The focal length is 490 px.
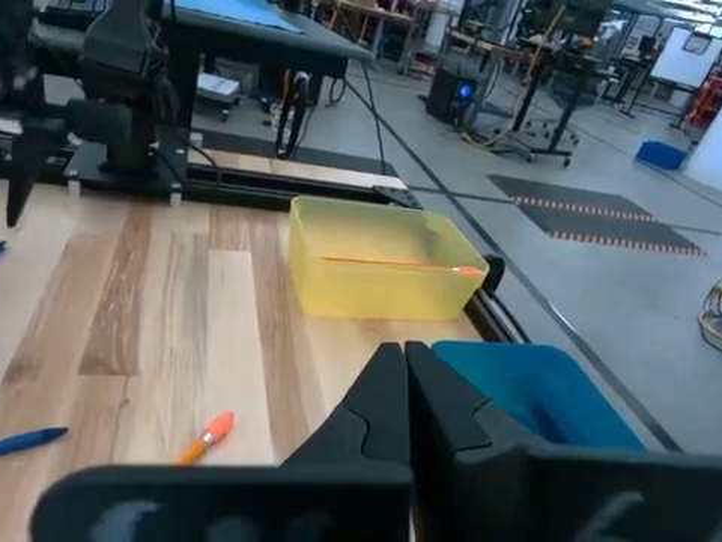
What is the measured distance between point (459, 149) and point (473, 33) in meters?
1.360

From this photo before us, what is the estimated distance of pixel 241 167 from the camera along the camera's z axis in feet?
2.214

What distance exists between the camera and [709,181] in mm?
5424

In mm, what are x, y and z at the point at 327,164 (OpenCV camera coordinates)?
(-223, -692, 3182)

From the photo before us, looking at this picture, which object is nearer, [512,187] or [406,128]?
[512,187]

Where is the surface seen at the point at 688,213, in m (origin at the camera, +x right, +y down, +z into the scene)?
(2.931, -0.520, 4.440)

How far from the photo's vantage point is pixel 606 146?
583.5cm

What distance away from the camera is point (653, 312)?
2602 mm

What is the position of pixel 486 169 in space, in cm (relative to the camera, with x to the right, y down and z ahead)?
(103.9, -84.2, 408.4)

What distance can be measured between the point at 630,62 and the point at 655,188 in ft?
7.015

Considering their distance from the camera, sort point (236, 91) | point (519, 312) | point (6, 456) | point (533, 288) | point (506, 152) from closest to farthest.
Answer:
point (6, 456) < point (519, 312) < point (533, 288) < point (236, 91) < point (506, 152)

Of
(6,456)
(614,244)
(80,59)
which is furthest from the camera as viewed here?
(614,244)

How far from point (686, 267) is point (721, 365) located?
3.868 feet

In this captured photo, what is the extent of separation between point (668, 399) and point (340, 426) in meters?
2.304

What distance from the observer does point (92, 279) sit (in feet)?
1.368

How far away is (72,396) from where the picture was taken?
31.4cm

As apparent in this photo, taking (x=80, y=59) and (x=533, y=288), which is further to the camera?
(x=533, y=288)

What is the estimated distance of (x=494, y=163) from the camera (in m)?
4.258

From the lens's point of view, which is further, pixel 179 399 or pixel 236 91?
pixel 236 91

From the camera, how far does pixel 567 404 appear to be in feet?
1.248

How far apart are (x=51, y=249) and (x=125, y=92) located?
173 millimetres

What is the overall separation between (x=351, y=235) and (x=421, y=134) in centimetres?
415.2

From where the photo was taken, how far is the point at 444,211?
3.058 m
